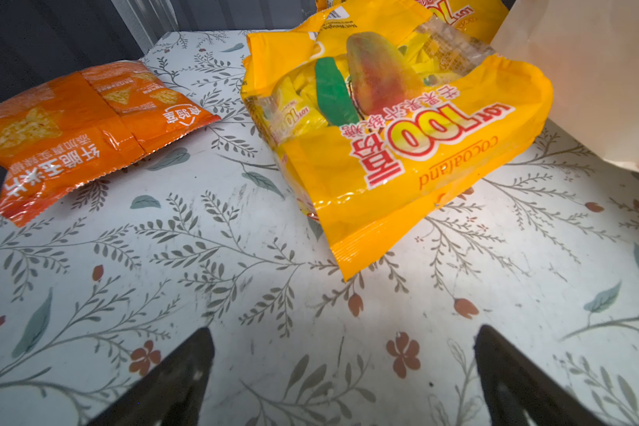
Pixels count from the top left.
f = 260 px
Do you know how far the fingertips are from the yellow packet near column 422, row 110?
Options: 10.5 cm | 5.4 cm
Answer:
10.5 cm
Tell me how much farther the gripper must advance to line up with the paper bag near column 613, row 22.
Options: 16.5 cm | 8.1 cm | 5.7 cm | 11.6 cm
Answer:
8.1 cm
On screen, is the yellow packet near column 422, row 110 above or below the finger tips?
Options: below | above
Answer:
above
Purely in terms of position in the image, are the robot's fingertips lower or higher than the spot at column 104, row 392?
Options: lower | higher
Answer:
higher
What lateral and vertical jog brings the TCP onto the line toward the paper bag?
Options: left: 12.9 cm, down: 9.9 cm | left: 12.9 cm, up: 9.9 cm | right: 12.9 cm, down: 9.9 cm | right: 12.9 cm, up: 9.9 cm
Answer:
right: 12.9 cm, up: 9.9 cm
